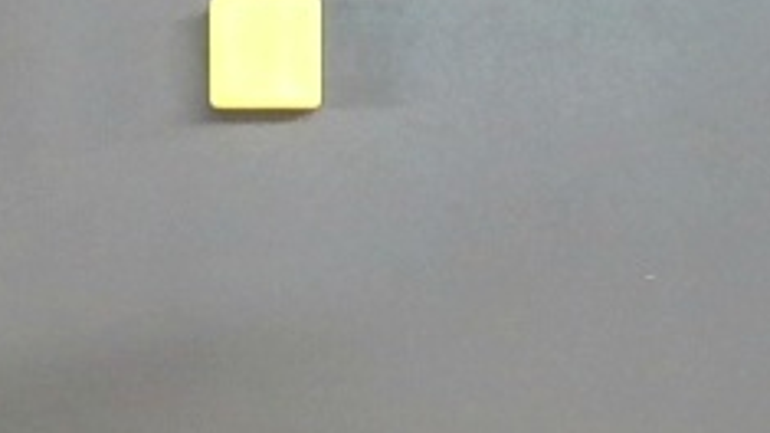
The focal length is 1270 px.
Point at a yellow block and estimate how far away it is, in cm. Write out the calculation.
Position in the image: (263, 34)
Endpoints: (211, 52), (322, 52)
Span in the image = 322 − 211 = 111 px
True span ≈ 5.0 cm
Distance from the camera = focal length × true span ÷ span in the image = 1270 × 5.0 ÷ 111 = 57.2 cm
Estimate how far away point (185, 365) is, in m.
0.624
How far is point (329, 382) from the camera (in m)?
0.624
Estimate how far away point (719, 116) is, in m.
0.604
